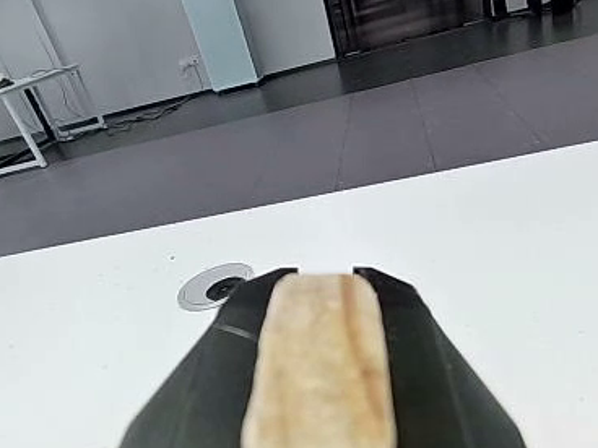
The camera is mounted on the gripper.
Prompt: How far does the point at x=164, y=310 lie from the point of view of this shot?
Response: The point at x=164, y=310 sits about 0.339 m away.

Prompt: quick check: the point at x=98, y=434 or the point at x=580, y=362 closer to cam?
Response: It's the point at x=580, y=362.

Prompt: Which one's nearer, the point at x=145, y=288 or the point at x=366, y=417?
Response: The point at x=366, y=417 is closer to the camera.

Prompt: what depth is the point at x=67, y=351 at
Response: 0.329 m or so.

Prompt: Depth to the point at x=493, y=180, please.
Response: 0.381 m.

